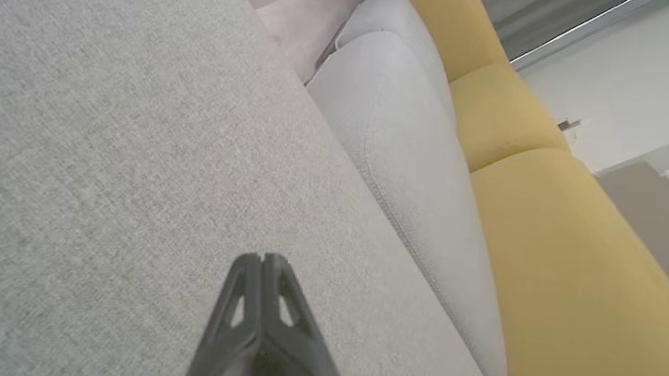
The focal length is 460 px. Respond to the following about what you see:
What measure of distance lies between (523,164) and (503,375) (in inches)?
37.23

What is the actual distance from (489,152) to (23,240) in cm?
180.5

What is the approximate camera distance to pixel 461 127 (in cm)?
209.4

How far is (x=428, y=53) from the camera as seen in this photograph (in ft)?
6.528

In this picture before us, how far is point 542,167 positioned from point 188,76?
1501 mm

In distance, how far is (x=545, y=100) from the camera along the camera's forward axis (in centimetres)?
272.1

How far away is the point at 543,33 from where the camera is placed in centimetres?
352.8

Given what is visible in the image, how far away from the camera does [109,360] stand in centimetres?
12.9

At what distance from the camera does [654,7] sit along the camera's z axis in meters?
3.072

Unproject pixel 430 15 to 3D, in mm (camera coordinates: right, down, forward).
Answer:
(519, -962, 2750)

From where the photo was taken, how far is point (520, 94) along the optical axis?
2140mm

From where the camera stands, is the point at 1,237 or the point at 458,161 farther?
the point at 458,161

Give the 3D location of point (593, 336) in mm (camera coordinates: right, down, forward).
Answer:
(484, 282, 910)

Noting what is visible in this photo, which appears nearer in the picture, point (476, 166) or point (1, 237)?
point (1, 237)

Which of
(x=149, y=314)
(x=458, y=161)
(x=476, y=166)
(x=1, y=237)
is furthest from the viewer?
(x=476, y=166)

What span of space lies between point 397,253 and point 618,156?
72.82 inches

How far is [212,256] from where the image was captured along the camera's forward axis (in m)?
0.188

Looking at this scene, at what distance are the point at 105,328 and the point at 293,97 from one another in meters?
0.260

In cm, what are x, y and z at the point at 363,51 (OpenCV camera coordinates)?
(7.3, -36.4, 128.6)

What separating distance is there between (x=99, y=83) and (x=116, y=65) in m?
0.017

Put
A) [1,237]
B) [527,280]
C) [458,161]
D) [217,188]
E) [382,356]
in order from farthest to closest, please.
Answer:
[458,161]
[527,280]
[382,356]
[217,188]
[1,237]

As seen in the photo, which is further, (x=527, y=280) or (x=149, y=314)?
(x=527, y=280)

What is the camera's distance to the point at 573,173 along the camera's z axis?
1.479m
